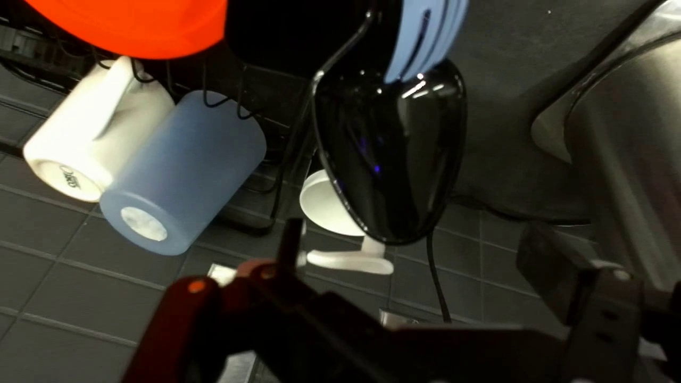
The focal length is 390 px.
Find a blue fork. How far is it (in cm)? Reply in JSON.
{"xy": [425, 37], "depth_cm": 11.6}
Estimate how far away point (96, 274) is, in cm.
32.4
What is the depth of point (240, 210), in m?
0.39
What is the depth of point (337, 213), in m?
0.38
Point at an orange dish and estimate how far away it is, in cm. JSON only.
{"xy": [144, 26], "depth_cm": 24.6}
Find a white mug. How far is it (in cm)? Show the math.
Position in the image: (80, 149)
Opposite edges: (50, 186), (144, 71)
Span in pixels = √((144 - 50)² + (186 - 71)²) = 149 px
Actual span ≈ 11.6 cm
Distance from the camera = focal length · actual span / span in pixels = 390 · 11.6 / 149 = 30.4 cm
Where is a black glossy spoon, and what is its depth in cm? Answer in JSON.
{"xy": [393, 160], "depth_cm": 12.9}
